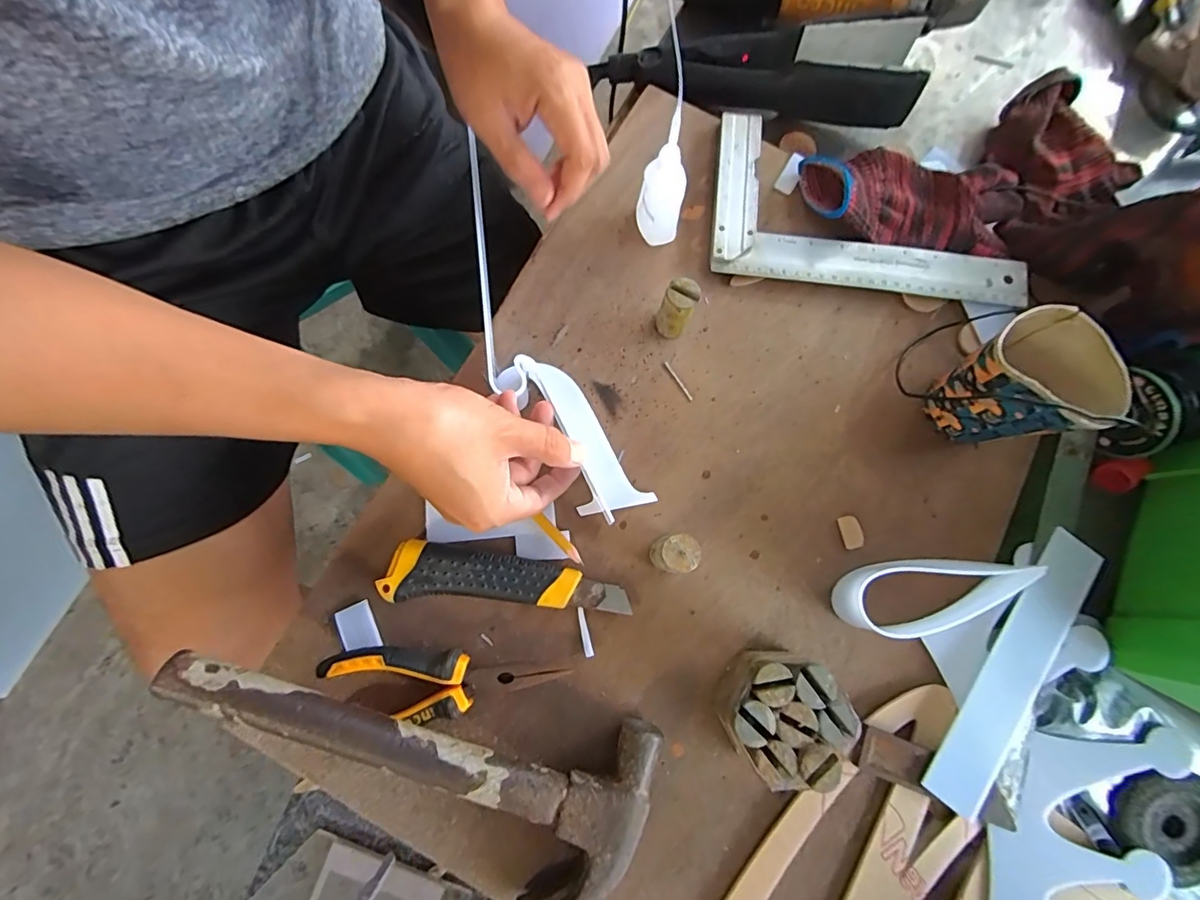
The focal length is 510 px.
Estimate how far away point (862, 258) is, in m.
0.418
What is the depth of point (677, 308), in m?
0.373
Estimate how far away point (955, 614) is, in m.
0.337
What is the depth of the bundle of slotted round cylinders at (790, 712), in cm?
32.4
